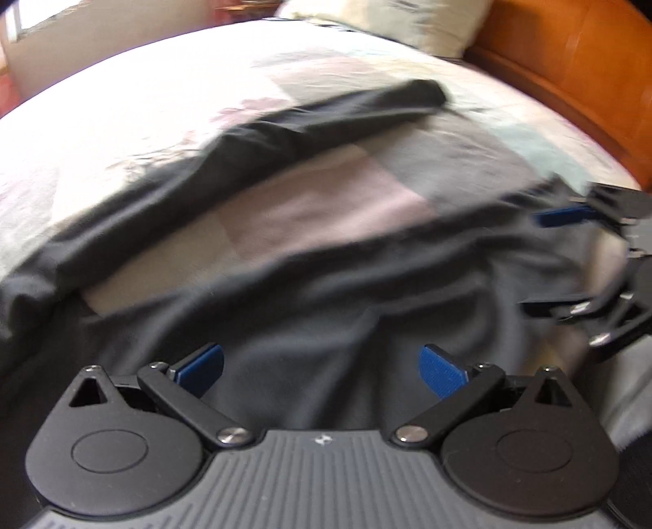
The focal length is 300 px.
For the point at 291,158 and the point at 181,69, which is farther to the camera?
the point at 181,69

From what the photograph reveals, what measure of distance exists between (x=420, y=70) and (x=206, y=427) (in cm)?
74.8

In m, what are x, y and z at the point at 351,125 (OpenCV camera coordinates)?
(0.032, -0.168, 0.313)

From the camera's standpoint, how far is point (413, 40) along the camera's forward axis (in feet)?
2.27

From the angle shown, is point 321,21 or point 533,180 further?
point 321,21

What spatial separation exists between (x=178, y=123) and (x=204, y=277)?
10.95 inches

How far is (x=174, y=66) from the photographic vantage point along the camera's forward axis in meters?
0.53

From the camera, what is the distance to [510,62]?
2.010 feet

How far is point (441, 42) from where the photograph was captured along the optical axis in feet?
2.10

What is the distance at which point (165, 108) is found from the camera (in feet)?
1.25

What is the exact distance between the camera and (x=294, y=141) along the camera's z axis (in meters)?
0.27

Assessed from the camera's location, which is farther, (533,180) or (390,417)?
(533,180)

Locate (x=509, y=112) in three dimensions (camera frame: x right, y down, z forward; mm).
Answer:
(384, -333, 470)

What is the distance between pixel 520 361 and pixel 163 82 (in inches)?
27.84

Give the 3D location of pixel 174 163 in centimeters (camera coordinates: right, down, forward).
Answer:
(-13.2, -9.9, 23.5)

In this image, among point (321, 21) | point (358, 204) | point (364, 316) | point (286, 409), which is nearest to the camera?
point (286, 409)

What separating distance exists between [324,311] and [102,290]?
0.565 feet

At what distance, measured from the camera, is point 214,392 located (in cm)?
15.8

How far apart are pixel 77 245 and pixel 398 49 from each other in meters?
0.91

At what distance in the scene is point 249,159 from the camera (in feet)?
0.83

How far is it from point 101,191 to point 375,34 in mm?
1002

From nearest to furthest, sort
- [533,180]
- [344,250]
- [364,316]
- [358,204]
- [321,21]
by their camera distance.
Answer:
[364,316]
[344,250]
[358,204]
[533,180]
[321,21]

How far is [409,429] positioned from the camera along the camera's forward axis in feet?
0.20
